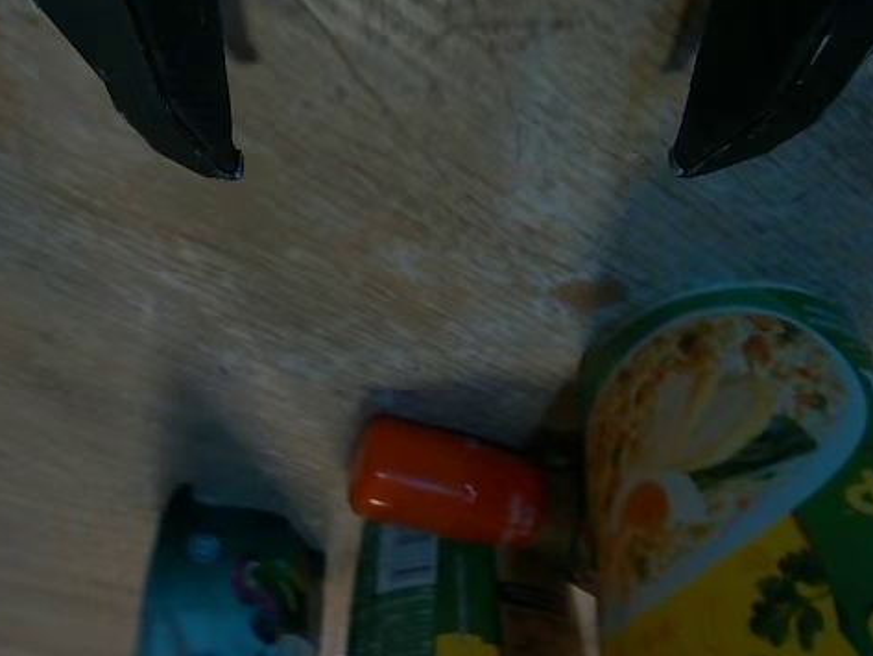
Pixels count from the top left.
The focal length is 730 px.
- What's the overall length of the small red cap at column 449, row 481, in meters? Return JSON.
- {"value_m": 0.057}
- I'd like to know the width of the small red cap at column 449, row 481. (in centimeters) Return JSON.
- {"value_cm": 2.8}
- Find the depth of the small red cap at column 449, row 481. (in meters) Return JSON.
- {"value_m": 0.202}
